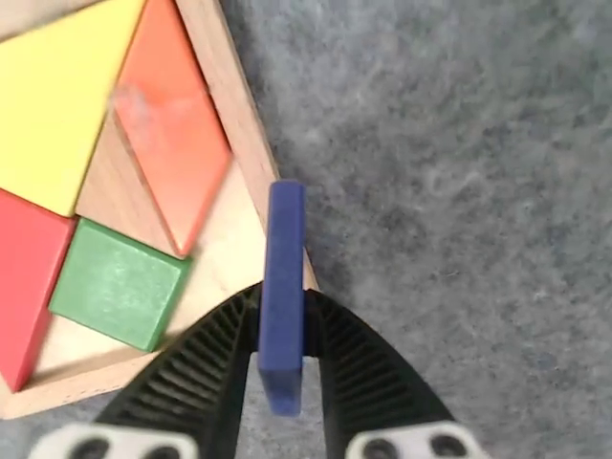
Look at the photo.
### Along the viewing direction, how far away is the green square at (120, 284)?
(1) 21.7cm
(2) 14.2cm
(2)

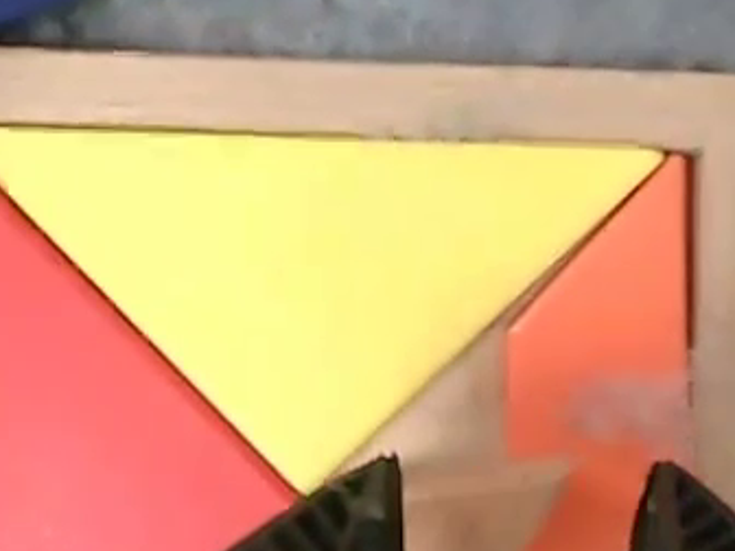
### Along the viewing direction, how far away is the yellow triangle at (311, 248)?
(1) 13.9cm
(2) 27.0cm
(1)

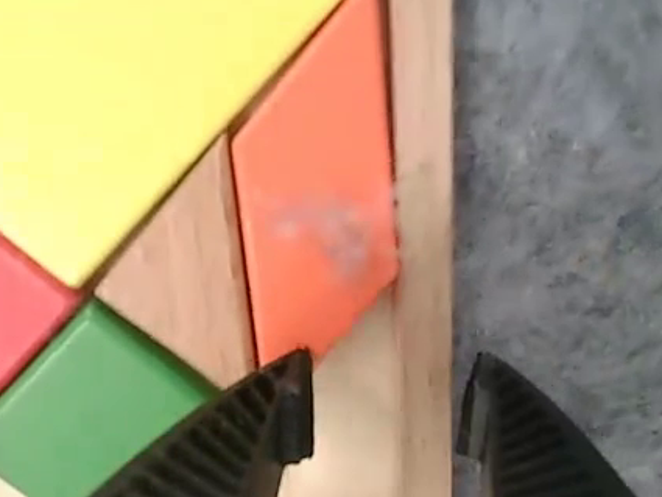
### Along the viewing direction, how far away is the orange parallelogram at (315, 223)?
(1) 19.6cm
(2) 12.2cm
(2)

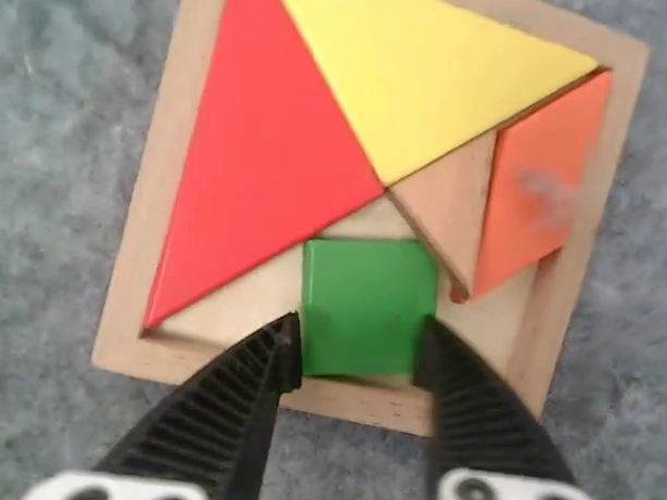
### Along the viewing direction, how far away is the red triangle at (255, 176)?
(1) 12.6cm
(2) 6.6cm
(1)

